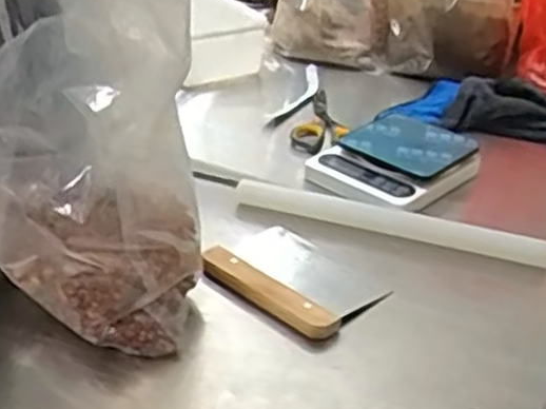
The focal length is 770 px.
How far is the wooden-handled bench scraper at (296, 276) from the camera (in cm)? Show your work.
Edge pixels: (203, 252), (390, 293)
Actual size: about 17.8 cm
Size in pixels = sqrt((390 - 203)^2 + (293 - 252)^2) = 191 px
Depth = focal length * actual size / size in pixels = 770 * 17.8 / 191 = 71.8 cm
